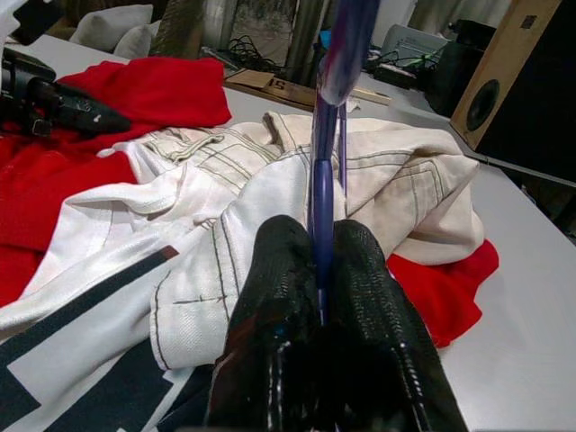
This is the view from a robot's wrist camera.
When you look at this photo, can you tell me which of the two, pixel x=41, y=266 or pixel x=392, y=177, is positioned farther away from the camera that took it?
The farther one is pixel x=392, y=177.
Find the depth of pixel x=332, y=296.
Approximately 7.2cm.
Could you check which is nearer to the camera, pixel x=219, y=223 or pixel x=139, y=225?
The nearer one is pixel x=219, y=223.
